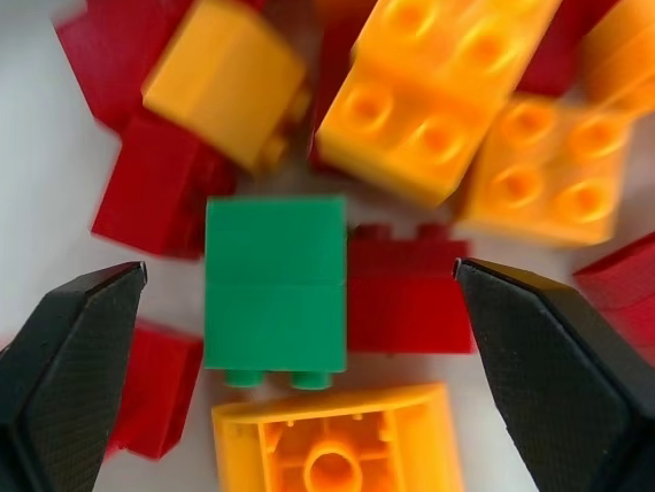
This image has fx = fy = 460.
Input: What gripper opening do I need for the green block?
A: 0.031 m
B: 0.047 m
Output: A
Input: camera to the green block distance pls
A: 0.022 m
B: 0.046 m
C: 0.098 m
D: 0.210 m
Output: C
